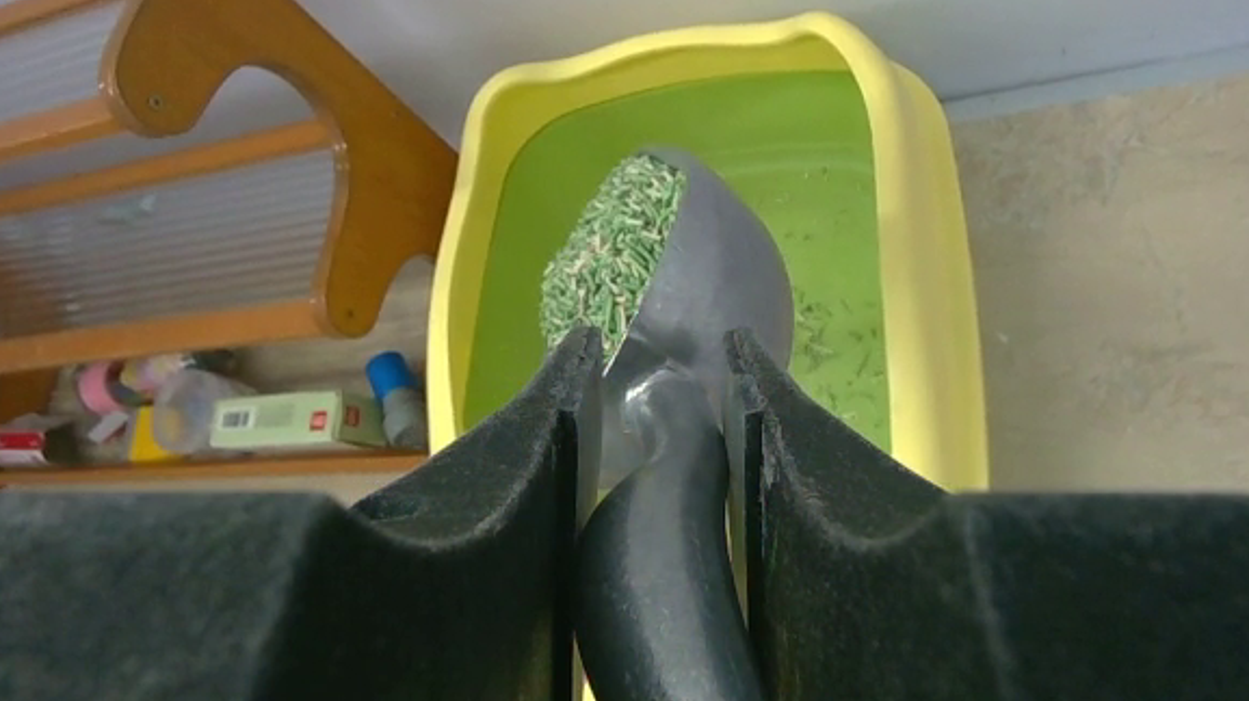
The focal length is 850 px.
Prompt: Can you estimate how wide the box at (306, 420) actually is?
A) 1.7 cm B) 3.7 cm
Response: B) 3.7 cm

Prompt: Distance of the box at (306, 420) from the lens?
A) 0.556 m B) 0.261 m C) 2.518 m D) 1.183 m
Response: A) 0.556 m

